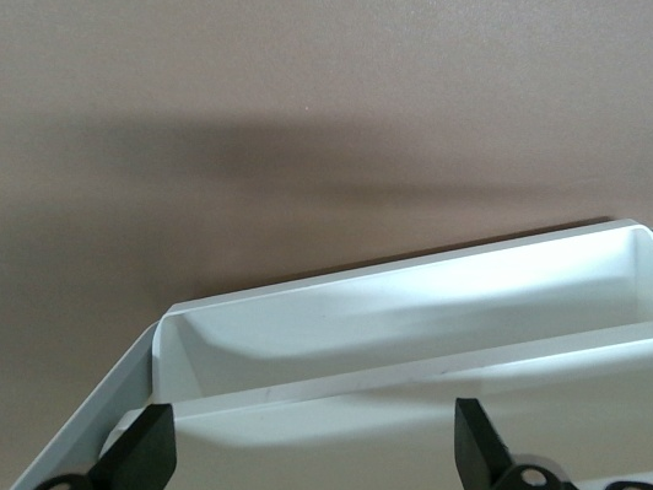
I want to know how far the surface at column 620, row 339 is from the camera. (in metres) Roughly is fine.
about 0.17 m
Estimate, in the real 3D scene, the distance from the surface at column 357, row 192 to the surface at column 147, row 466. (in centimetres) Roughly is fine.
about 16 cm
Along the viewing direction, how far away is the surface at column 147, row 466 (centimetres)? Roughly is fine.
about 13 cm
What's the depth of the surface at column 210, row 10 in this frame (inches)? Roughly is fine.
about 9 in
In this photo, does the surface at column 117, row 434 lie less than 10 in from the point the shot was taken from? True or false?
true
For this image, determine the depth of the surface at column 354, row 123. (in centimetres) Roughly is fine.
about 24 cm
